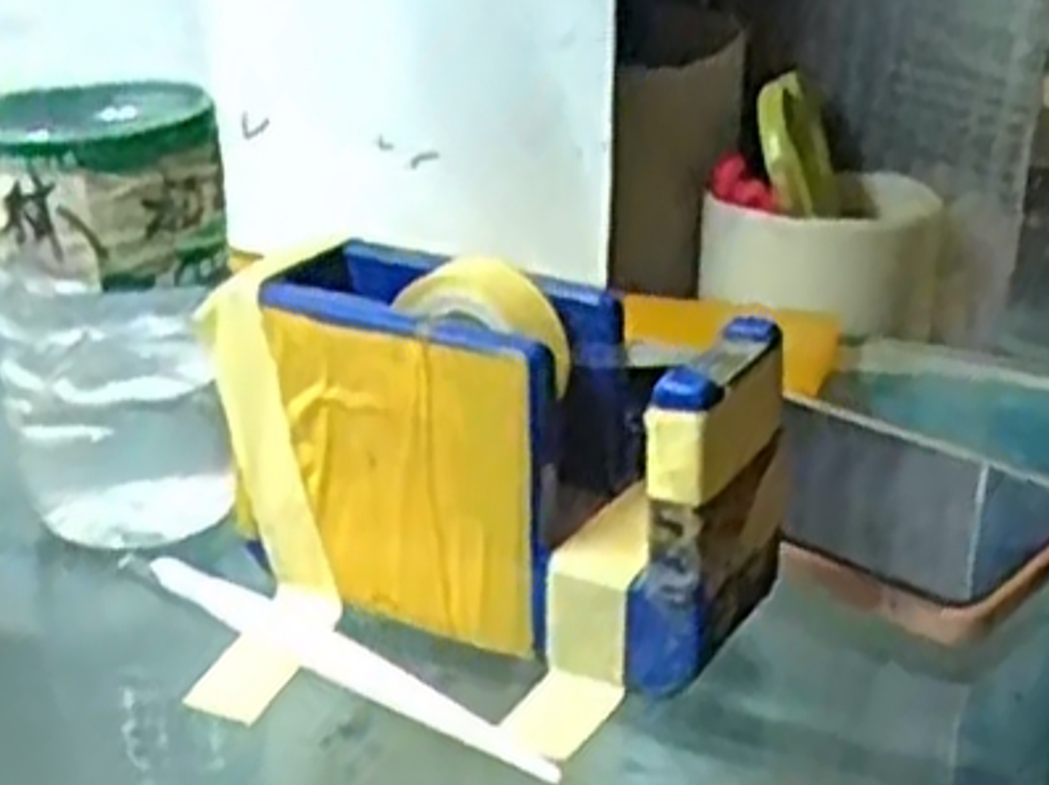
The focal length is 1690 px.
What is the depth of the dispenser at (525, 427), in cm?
40.3
